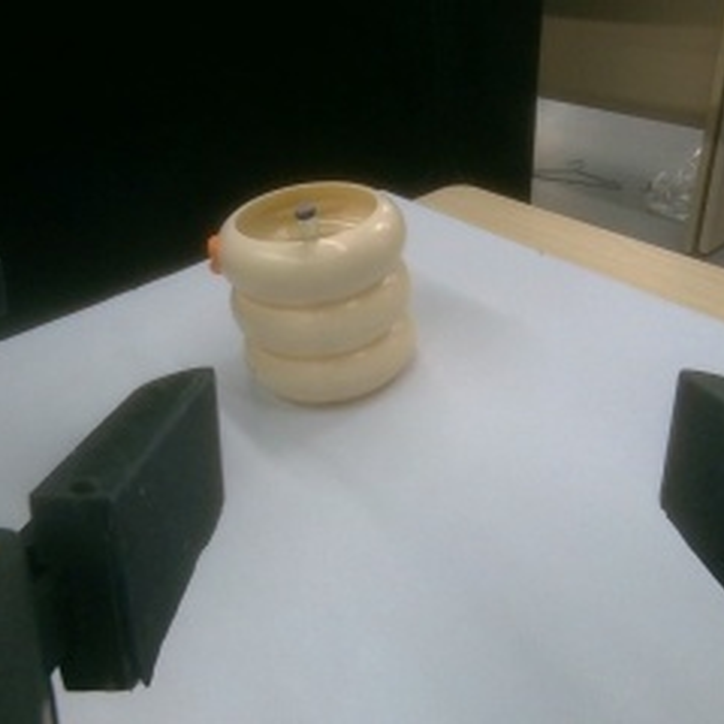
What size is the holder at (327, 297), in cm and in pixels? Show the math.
Physical size ≈ 13.0 cm
Edge pixels: (302, 186), (322, 402)
Apparent size = √((322 − 302)² + (402 − 186)²) = 217 px
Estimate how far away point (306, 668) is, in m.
0.249
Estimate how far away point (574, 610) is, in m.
0.256
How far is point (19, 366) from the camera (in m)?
0.438
